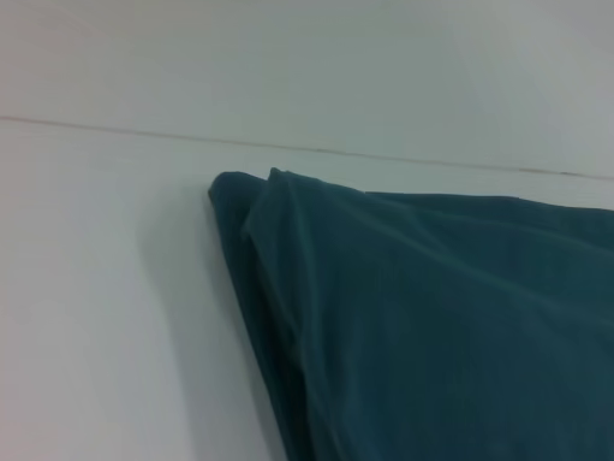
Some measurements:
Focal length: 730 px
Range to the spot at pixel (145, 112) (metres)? Estimated at 0.37 metres.
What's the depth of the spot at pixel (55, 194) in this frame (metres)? Somewhere near 0.30 metres.
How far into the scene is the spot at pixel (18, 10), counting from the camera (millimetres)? 392 millimetres or so.
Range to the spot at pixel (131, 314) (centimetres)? 27 centimetres or so.
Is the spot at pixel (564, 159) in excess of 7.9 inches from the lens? Yep.
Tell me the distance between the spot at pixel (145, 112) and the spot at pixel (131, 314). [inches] That's roughly 5 inches.
